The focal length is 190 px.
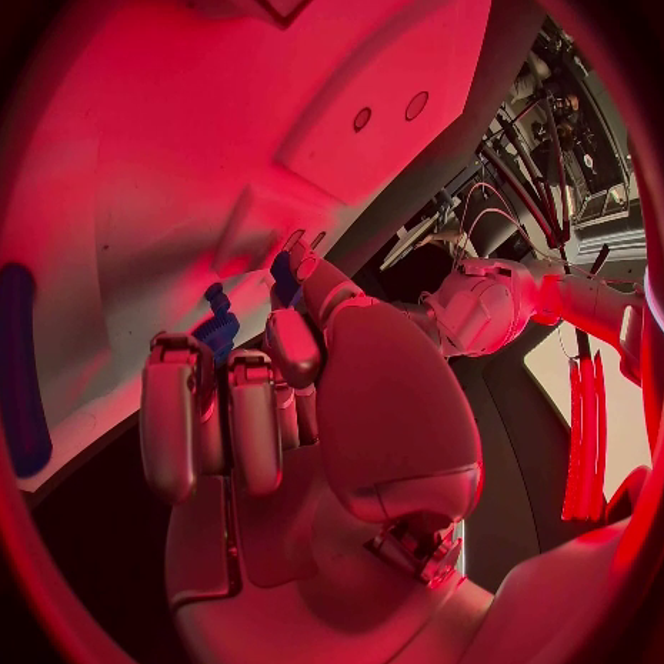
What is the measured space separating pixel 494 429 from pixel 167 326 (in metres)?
2.155

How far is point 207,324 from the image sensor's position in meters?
0.143

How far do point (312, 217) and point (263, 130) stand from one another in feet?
0.247

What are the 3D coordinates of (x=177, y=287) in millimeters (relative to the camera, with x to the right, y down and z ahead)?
(-87, -20, 87)

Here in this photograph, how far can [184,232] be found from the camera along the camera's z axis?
0.066 m

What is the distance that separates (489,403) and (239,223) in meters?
2.343

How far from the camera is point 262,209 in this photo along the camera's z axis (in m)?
0.089

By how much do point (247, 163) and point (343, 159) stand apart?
0.058 m

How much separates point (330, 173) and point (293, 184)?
0.075 ft

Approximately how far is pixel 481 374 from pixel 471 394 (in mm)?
283

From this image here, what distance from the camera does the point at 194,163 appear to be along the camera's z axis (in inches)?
1.90

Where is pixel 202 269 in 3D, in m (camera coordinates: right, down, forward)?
(-0.075, -0.029, 0.094)

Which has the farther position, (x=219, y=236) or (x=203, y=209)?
(x=219, y=236)

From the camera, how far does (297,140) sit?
2.74 inches

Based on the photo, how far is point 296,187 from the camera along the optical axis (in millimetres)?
100

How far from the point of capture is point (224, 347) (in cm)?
16.5

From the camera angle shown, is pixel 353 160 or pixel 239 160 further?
pixel 353 160

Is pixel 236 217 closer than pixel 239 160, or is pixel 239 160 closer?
pixel 239 160

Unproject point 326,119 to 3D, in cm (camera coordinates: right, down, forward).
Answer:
(-0.2, -7.6, 6.6)

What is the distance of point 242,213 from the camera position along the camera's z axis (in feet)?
0.271

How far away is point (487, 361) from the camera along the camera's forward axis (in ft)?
6.540
